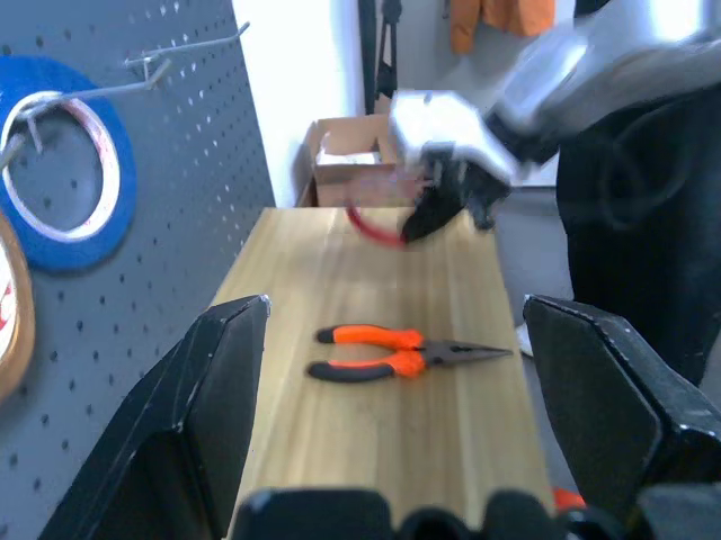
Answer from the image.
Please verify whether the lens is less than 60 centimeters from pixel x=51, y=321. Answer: yes
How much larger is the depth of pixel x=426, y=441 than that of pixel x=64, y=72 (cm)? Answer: 6.6
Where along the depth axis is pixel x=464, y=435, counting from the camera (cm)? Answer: 30.8
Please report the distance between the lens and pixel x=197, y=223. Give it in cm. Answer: 40.7
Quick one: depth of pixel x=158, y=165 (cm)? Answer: 34.1
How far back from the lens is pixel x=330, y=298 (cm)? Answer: 43.2
